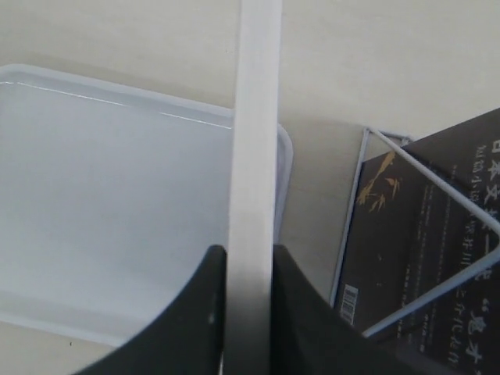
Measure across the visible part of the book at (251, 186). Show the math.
True size ≈ 1.1 cm
Opposite edges: (230, 186), (275, 188)
Apparent size = √((275 - 230)² + (188 - 186)²) = 45 px
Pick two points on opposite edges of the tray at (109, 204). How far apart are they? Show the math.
True size ≈ 20.4 cm
Opposite edges: (104, 343), (117, 84)
Apparent size = √((117 - 104)² + (343 - 84)²) = 259 px
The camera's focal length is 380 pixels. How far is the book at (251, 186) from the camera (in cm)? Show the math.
Distance = focal length · true size / apparent size = 380 · 1.1 / 45 = 9.3 cm
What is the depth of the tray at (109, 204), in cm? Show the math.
Distance = focal length · true size / apparent size = 380 · 20.4 / 259 = 29.9 cm
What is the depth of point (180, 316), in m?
0.078
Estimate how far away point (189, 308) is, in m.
0.081
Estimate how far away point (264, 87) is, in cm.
9.8
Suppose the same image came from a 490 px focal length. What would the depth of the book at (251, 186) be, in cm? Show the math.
Distance = focal length · true size / apparent size = 490 · 1.1 / 45 = 12.0 cm
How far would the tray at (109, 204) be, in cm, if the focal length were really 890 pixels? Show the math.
Distance = focal length · true size / apparent size = 890 · 20.4 / 259 = 70.1 cm
